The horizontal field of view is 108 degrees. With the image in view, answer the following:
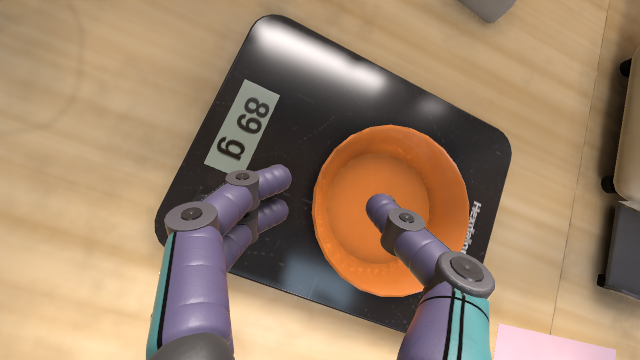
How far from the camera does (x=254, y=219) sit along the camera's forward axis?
0.271 feet

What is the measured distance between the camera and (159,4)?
16.3 cm

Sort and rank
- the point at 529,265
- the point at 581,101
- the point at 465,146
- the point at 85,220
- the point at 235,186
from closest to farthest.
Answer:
the point at 235,186 → the point at 85,220 → the point at 465,146 → the point at 529,265 → the point at 581,101

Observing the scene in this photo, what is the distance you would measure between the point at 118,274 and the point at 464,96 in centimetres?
28.9

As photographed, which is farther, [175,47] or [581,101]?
[581,101]

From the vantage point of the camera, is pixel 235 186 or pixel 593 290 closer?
pixel 235 186

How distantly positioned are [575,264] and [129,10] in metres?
0.412

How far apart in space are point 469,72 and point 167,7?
0.245m

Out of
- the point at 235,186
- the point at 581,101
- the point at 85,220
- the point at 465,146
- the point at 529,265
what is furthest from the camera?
the point at 581,101

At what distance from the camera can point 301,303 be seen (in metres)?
0.164

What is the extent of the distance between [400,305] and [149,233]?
0.560ft

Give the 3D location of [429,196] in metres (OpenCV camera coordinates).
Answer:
(0.077, 0.012, 0.165)

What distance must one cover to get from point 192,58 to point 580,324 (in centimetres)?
38.7

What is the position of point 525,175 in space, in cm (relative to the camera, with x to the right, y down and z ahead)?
(18.5, -0.4, 21.1)

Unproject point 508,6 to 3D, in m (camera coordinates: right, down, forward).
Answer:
(0.158, -0.145, 0.197)

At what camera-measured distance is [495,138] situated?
0.186m

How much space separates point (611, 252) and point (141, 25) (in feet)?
1.379

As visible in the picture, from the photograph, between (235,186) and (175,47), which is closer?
(235,186)

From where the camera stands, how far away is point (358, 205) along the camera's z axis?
155 mm

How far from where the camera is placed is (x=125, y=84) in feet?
0.506

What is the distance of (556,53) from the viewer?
23.2cm

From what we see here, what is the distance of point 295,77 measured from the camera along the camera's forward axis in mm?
158

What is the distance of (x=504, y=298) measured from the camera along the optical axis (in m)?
0.196
